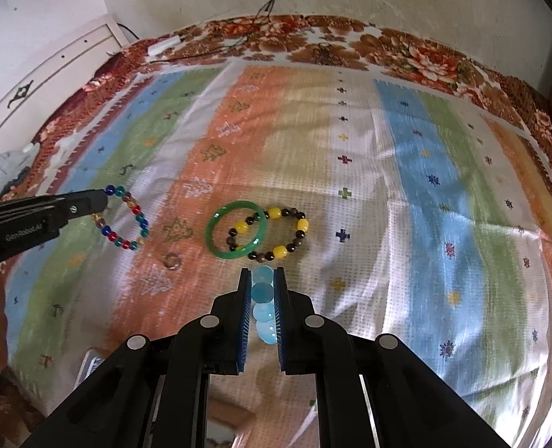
Order the spot at pixel (397, 395) and the spot at pixel (358, 155) by distance to the camera: which is closest?
Answer:
spot at pixel (397, 395)
How far into the scene is the spot at pixel (240, 313), counting from the camera? Answer in cm. Number only.
Answer:
8.6
The spot at pixel (173, 32) is how far from the camera? Answer in cm. Number only.
Answer:
70.4
Depth estimate for the spot at pixel (272, 174), please. Answer in cm. Number only.
Answer:
30.2
For this image, determine the depth of the spot at pixel (271, 192). Answer in cm. Number only.
Answer:
28.7
So how far is the spot at pixel (272, 174) from the spot at pixel (397, 395)? Answer in cm. Number only.
Answer:
28.2
